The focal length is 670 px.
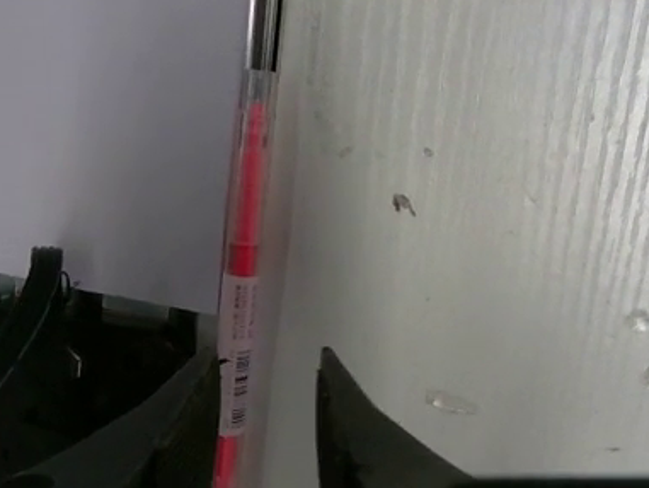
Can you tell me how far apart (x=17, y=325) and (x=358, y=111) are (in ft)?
0.393

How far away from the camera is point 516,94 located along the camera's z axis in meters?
0.165

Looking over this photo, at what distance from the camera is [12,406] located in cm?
20.5

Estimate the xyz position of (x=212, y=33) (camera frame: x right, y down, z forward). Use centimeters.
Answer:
(-2.9, -5.4, 17.4)

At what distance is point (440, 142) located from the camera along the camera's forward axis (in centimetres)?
17.0

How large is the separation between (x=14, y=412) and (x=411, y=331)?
0.422ft

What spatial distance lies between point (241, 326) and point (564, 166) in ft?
0.308

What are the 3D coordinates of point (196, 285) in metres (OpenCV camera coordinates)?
(-0.036, 0.012, 0.187)

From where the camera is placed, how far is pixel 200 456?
0.116 m

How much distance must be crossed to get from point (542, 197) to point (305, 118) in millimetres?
63

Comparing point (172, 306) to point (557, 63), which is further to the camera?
point (172, 306)

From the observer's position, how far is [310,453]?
0.192 meters

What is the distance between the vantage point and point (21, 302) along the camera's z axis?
19.3cm

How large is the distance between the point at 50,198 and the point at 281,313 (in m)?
0.075

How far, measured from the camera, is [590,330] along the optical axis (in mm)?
171

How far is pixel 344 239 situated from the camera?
0.587 feet

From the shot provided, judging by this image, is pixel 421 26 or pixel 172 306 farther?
pixel 172 306

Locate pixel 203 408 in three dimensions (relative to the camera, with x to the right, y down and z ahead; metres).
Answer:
(-0.022, 0.030, 0.120)

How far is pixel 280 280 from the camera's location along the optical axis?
7.26 inches

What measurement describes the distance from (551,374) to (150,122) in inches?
4.96
